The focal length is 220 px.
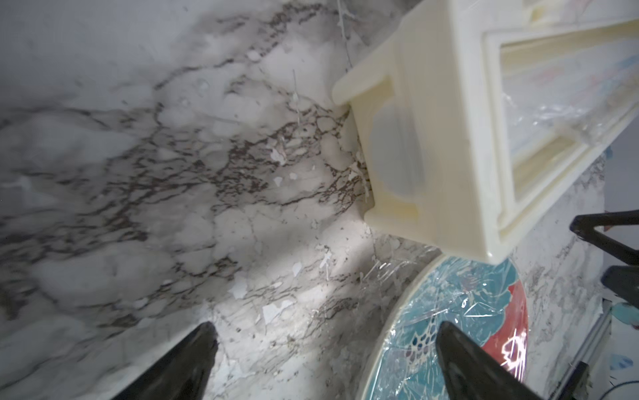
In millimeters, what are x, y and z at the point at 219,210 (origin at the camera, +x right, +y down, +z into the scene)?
(-49, 3, 108)

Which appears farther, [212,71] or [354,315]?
[354,315]

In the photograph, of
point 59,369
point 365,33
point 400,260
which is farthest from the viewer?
point 400,260

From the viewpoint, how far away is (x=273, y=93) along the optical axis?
11.7cm

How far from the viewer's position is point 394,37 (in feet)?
0.268

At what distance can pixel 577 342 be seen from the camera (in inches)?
15.84

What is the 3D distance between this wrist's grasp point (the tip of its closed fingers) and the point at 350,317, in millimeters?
61

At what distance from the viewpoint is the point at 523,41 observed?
8.5cm

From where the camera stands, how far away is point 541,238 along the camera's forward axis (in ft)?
0.978

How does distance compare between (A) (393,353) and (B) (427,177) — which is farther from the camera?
(A) (393,353)

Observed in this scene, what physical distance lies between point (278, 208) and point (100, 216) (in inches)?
2.82

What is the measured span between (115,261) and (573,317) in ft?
2.020

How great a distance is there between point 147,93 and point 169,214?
0.156 ft

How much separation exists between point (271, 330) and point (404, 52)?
0.136 m

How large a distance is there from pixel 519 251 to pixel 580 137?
0.192m

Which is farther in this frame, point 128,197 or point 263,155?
point 263,155

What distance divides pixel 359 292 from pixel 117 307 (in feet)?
0.412

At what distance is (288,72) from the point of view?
0.120m

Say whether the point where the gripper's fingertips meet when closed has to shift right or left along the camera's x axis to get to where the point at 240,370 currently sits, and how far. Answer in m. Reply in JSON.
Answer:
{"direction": "left", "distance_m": 0.043}

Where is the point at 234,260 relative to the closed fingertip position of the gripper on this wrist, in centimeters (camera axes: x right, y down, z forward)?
(-4.4, -2.4, 1.7)

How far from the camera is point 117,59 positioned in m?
0.088

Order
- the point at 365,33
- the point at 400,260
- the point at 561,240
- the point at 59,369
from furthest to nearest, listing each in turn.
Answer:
the point at 561,240
the point at 400,260
the point at 365,33
the point at 59,369

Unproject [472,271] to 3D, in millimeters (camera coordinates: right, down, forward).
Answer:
(122, 52, 182)

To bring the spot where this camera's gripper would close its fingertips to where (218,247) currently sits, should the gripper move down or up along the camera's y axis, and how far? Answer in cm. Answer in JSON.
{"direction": "up", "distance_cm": 3.1}

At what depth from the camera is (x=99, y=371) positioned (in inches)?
3.54

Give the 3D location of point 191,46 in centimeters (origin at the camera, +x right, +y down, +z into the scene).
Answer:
(-5.8, -6.5, 9.9)

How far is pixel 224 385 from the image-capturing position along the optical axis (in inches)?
4.46
